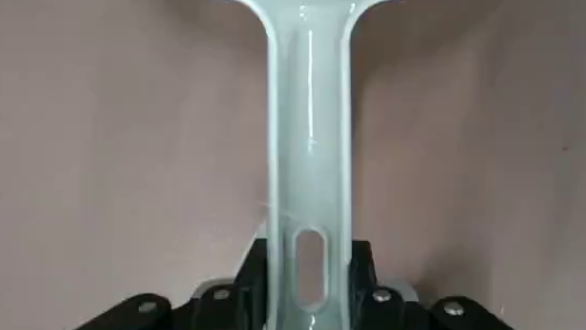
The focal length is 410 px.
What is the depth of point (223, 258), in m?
0.225
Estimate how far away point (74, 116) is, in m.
0.212
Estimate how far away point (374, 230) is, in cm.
22.5
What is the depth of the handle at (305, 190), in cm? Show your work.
Actual span ~ 2.8 cm
Endpoints: (270, 190), (350, 190)
Span in pixels = 350 - 270 = 80 px
Distance from the camera = focal length * actual span / span in pixels = 410 * 2.8 / 80 = 14.3 cm
